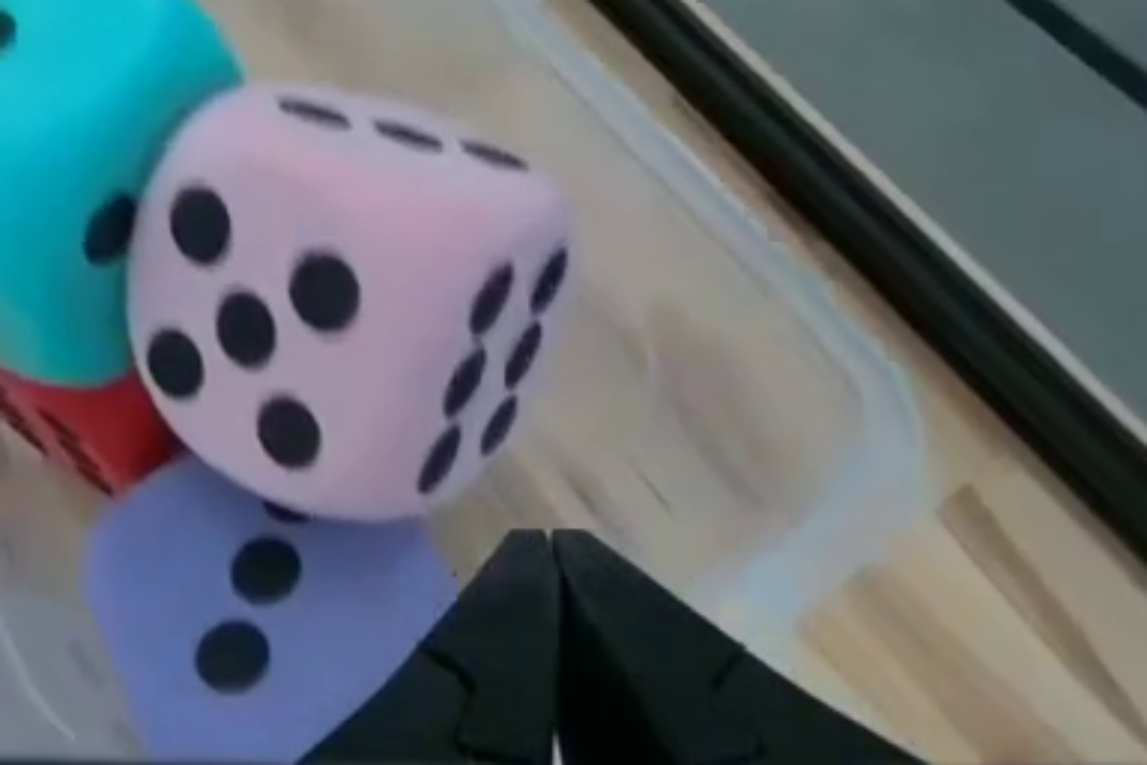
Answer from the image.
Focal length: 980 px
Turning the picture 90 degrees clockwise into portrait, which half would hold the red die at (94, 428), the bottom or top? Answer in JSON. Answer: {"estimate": "top"}
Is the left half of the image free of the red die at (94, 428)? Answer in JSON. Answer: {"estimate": "no"}
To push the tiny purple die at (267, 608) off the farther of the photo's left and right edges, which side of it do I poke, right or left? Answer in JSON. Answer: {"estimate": "left"}
